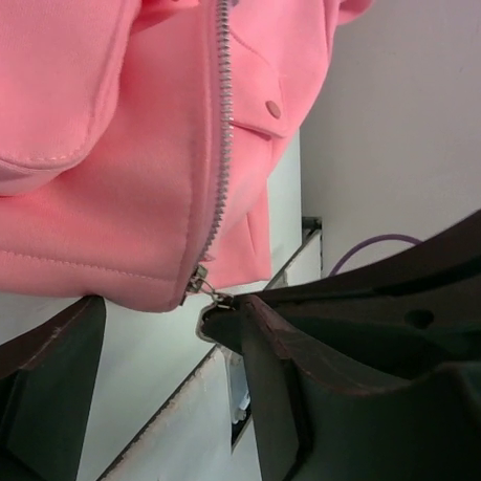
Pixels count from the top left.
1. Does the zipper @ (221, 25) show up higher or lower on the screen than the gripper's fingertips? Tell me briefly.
The zipper @ (221, 25) is higher in the 2D image.
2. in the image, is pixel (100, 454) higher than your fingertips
No.
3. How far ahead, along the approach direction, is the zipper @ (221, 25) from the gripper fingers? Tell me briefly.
For the fingertips to be even with the zipper @ (221, 25), the arm must advance 5.1 centimeters.
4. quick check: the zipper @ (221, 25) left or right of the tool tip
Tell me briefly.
To reach the zipper @ (221, 25), the hand has to go right.
